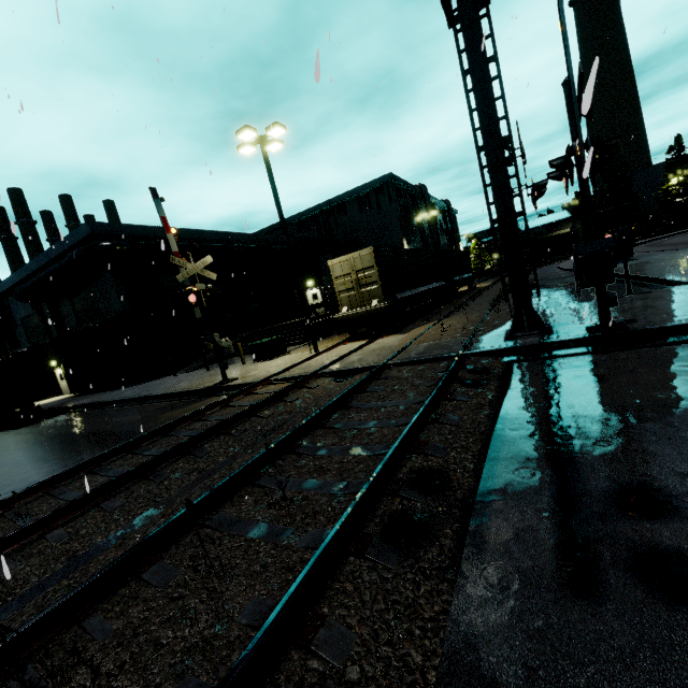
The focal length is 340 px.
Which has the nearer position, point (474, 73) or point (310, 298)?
point (474, 73)

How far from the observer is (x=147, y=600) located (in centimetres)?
306

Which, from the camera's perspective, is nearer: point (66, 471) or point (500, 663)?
point (500, 663)

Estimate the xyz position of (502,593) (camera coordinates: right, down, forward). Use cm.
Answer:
(110, 174, 239)

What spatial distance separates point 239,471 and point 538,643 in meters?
3.73

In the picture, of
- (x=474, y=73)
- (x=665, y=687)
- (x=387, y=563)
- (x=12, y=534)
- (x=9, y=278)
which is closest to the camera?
(x=665, y=687)

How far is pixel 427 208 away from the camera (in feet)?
170

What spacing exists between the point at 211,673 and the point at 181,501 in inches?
122

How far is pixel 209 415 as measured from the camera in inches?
363

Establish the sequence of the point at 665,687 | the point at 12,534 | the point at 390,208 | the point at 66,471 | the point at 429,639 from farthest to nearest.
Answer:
the point at 390,208
the point at 66,471
the point at 12,534
the point at 429,639
the point at 665,687

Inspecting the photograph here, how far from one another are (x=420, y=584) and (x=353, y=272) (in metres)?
15.0

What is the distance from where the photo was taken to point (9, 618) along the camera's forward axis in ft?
11.1

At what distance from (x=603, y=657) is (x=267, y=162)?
56.4 ft

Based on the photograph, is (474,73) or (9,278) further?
(9,278)

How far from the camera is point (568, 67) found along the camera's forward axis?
6359mm

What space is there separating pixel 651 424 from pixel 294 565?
167 inches

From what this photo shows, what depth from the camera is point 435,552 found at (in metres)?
2.87

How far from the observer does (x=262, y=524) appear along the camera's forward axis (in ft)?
12.4

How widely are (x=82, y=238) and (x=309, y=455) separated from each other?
81.0 feet

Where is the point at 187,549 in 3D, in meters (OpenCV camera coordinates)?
(-1.66, 2.18, 3.64)

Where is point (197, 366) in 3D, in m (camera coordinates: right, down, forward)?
(-10.08, 1.51, 23.62)

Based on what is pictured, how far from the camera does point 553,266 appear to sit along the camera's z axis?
4734 centimetres

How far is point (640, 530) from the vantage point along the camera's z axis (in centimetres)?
262
